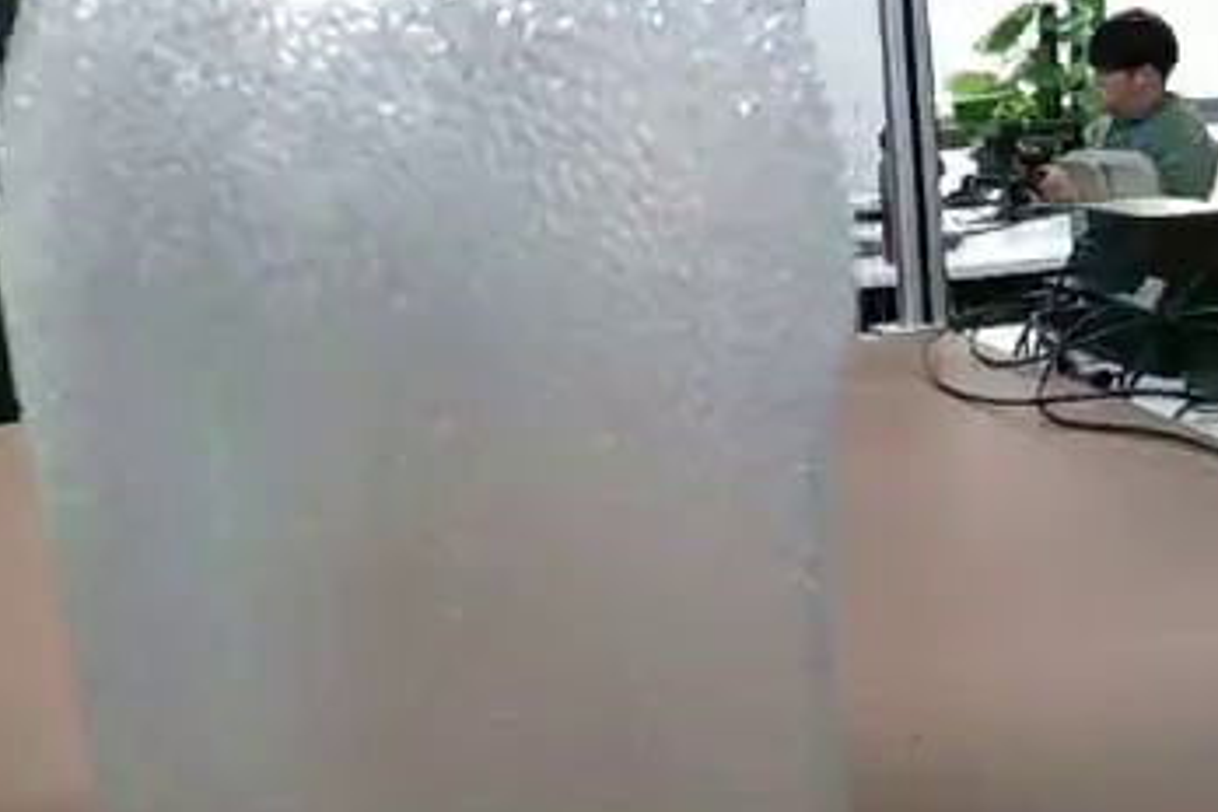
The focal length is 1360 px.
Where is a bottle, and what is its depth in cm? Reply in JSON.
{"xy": [463, 463], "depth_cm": 11.3}
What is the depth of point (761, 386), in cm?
12.3
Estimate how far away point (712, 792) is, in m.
0.126
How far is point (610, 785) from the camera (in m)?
0.122
